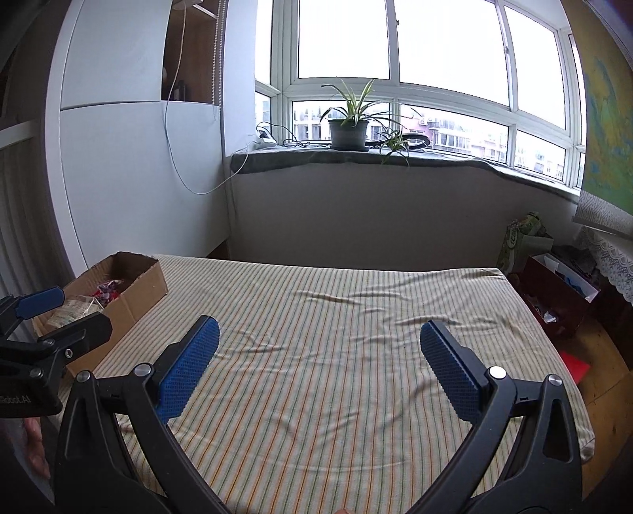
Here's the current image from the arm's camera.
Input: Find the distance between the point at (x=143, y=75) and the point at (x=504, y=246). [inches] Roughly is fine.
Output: 50 inches.
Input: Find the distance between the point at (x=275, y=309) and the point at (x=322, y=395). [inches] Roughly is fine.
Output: 6 inches.
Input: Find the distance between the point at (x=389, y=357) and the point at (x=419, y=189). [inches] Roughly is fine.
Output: 24 inches.
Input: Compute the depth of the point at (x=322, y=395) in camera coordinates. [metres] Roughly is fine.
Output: 0.22 metres.
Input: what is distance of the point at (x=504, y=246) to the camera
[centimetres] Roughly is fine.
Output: 74 centimetres.
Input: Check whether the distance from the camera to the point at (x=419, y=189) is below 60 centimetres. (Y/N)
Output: N.
